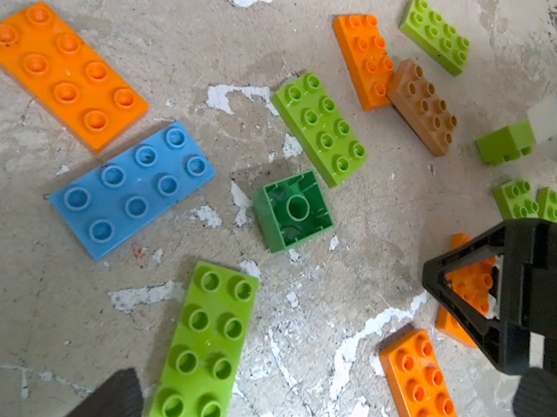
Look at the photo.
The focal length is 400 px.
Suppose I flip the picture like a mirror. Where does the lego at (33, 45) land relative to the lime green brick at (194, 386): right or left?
Right.
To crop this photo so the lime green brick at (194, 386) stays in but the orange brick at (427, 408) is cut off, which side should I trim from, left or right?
Right.
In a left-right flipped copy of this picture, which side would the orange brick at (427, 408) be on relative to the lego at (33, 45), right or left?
Left.
